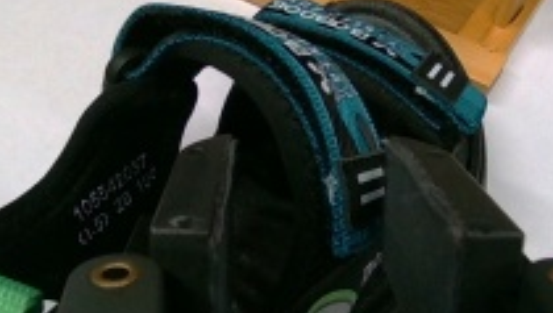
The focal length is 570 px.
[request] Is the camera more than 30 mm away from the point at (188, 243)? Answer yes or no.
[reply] Yes
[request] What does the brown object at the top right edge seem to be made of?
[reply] Wood, by the look of it
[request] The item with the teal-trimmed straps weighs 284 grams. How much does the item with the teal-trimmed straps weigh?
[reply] 284 grams
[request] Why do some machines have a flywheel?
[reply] A flywheel stores rotational energy and helps keep the machine's speed steady.
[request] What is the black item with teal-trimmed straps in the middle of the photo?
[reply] It looks like a sandal or similar strapped shoe.
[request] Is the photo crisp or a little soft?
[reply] The photo is a little soft and grainy, so fine details are not crisp.
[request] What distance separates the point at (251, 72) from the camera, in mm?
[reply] 91
